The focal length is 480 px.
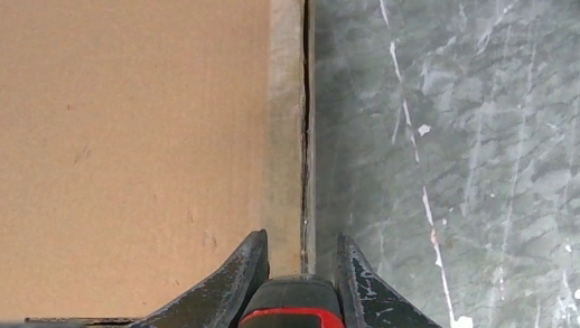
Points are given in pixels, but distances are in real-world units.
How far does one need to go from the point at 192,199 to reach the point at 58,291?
2.82 inches

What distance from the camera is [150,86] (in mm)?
248

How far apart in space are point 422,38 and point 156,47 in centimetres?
17.3

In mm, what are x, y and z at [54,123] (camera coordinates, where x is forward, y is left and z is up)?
(243, 114, 19)

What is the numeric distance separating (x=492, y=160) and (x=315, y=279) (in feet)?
0.781

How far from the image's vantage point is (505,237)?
293mm

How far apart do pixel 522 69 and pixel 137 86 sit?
0.799 feet

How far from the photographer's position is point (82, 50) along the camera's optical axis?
0.830ft

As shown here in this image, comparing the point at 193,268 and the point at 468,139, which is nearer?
the point at 193,268

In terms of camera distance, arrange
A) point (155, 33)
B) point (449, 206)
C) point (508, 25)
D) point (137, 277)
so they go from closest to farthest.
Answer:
point (137, 277)
point (155, 33)
point (449, 206)
point (508, 25)

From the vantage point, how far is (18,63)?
25.2cm

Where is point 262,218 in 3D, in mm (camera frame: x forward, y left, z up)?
(233, 13, -27)

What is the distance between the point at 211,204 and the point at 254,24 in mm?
96

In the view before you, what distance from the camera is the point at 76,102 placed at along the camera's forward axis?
246 mm

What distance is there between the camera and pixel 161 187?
0.774 feet

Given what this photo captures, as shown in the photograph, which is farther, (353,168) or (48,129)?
(353,168)

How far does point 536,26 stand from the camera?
1.063ft

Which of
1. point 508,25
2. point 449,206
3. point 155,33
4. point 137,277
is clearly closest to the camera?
point 137,277

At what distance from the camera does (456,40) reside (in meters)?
0.322

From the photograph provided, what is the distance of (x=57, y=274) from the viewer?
0.738 feet

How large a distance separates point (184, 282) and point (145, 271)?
0.062ft

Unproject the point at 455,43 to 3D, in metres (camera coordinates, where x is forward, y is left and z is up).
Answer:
(0.322, -0.112, 0.081)

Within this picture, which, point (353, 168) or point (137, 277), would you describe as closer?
point (137, 277)
